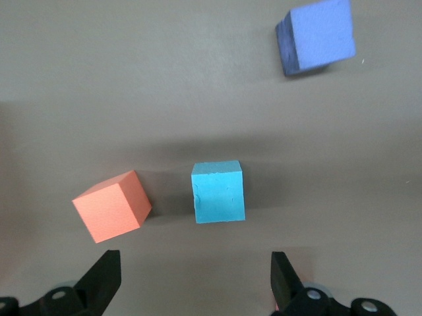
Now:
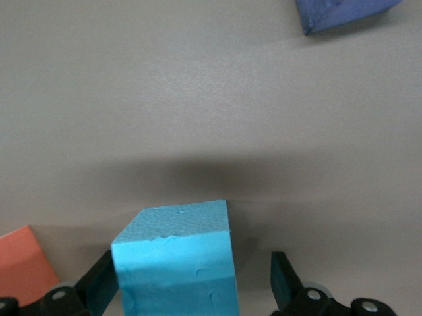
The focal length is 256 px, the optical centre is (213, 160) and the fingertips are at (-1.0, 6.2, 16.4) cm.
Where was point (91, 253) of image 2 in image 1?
[166, 185]
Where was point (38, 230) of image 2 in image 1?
[138, 172]
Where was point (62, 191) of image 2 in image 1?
[151, 153]
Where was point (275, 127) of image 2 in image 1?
[267, 123]
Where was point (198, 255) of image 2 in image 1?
[228, 181]
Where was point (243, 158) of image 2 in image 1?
[249, 139]
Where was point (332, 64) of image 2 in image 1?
[300, 91]
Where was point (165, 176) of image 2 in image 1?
[206, 147]
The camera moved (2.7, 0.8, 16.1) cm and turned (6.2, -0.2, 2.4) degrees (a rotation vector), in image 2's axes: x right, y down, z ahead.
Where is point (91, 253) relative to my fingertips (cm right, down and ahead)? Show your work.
In image 1: (166, 185)
Lens distortion: small
Corrected for the turn = (166, 185) rotated by (-6.2, 0.2, -2.4) degrees = (168, 215)
Parallax in x = 168 − 91 = 77 px
Pixels from centre = 168 − 213 = -45 px
Depth = (focal length × move right − pixels from centre × move ahead) / parallax = (256 × 2.7 − (-45) × 16.1) / 77 = (691.2 − (-724.5)) / 77 = 1415.7 / 77 = 18.4 cm
Right of the camera = (x − centre x) × depth / focal length = (91 − 213) × 18.4 / 256 = -8.8 cm
Down from the camera = (y − centre y) × depth / focal length = (253 − 160) × 18.4 / 256 = 6.7 cm
Offset = (right, down, depth) − fingertips = (-8.8, 6.7, 18.4) − (-1.0, 6.2, 16.4) = (-7.8, 0.5, 2.0) cm
If I closed now, would that point be between the fingertips? no
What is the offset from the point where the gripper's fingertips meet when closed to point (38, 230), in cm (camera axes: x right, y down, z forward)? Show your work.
In image 1: (138, 172)
Lens distortion: small
Corrected for the turn = (138, 172) rotated by (-6.2, 0.2, -2.4) degrees = (139, 203)
Parallax in x = 139 − 38 = 101 px
Pixels from centre = 139 − 213 = -74 px
Depth = (focal length × move right − pixels from centre × move ahead) / parallax = (256 × 2.7 − (-74) × 16.1) / 101 = (691.2 − (-1191.4)) / 101 = 1882.6 / 101 = 18.6 cm
Right of the camera = (x − centre x) × depth / focal length = (38 − 213) × 18.6 / 256 = -12.7 cm
Down from the camera = (y − centre y) × depth / focal length = (230 − 160) × 18.6 / 256 = 5.1 cm
Offset = (right, down, depth) − fingertips = (-12.7, 5.1, 18.6) − (-1.0, 6.2, 16.4) = (-11.7, -1.1, 2.2) cm
If I closed now, would that point be between the fingertips? no
